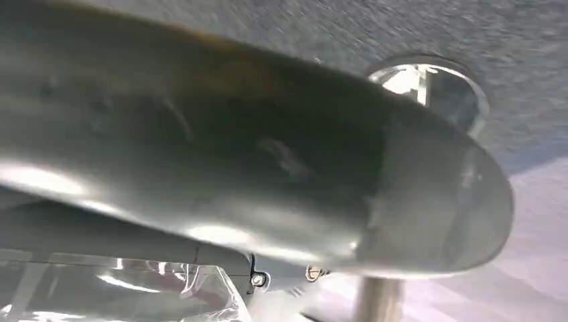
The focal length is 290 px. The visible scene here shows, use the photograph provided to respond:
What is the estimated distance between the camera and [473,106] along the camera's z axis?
681 mm

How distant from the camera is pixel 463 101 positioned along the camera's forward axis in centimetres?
67.9

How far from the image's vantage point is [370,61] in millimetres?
677

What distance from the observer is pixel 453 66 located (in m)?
0.62
